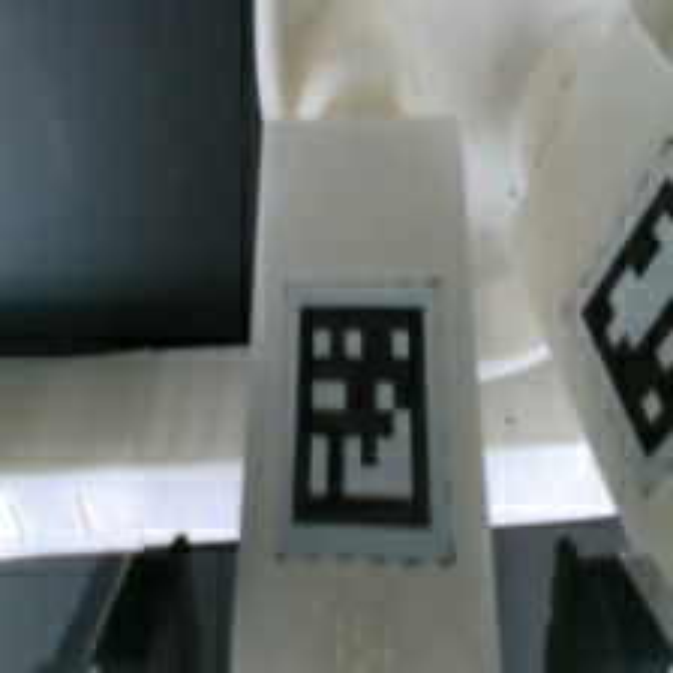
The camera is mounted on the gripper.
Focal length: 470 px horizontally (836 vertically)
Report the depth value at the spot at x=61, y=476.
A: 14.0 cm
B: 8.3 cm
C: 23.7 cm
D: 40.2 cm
A
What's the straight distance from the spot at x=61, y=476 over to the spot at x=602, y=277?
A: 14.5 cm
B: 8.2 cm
A
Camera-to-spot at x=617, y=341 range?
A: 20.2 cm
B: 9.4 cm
B
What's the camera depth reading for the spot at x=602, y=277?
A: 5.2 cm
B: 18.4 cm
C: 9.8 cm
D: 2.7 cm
C
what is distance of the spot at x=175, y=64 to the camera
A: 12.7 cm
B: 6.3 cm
A
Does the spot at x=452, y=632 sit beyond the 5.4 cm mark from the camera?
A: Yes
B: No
A
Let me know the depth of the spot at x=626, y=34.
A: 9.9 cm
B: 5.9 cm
A
